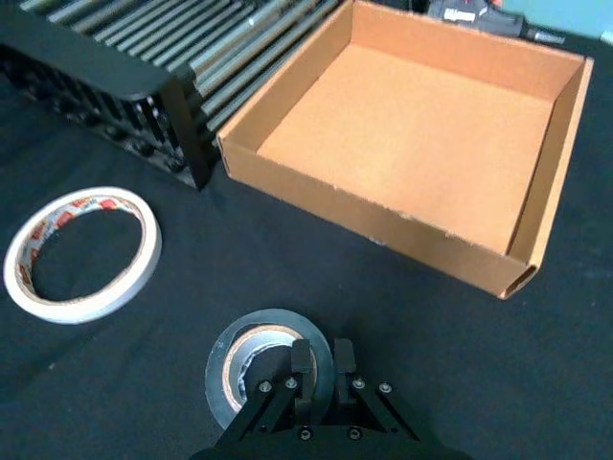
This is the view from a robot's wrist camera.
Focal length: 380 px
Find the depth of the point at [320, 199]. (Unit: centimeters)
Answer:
approximately 23.8 cm
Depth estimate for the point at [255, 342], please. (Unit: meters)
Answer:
approximately 0.196 m
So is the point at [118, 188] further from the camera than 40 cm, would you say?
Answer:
no
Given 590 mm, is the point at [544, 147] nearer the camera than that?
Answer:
yes
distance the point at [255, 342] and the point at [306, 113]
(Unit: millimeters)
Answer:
approximately 194 mm
